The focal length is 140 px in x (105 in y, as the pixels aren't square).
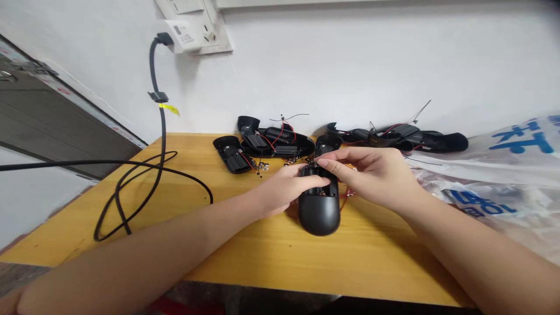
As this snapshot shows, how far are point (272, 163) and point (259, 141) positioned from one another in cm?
7.6

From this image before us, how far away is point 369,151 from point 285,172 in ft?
0.384

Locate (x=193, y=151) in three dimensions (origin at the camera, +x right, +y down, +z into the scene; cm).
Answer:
(-23.3, -2.4, 37.7)

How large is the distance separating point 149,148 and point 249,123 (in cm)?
29.5

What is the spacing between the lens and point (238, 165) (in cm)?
29.4

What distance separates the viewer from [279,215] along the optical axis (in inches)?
9.30

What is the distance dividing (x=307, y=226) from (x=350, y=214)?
3.87 inches

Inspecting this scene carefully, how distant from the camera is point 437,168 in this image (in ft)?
0.856

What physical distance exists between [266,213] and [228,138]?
9.61 inches

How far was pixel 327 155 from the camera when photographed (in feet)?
0.662

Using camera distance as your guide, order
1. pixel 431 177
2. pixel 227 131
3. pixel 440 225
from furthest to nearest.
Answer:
1. pixel 227 131
2. pixel 431 177
3. pixel 440 225

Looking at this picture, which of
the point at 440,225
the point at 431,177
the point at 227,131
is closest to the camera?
the point at 440,225

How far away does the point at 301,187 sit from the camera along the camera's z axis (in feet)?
0.591

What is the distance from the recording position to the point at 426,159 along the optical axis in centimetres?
27.9

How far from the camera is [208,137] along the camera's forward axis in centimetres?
42.9

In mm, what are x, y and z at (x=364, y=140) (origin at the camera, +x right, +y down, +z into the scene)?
(212, -60, 351)

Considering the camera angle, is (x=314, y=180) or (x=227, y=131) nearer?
(x=314, y=180)

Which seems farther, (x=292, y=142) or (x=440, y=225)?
(x=292, y=142)

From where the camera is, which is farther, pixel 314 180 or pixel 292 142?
pixel 292 142

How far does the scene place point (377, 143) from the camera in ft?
1.036

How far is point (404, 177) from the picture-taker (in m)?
0.149

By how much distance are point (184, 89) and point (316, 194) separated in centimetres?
40.4

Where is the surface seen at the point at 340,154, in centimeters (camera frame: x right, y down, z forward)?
(8.5, -0.6, 19.4)
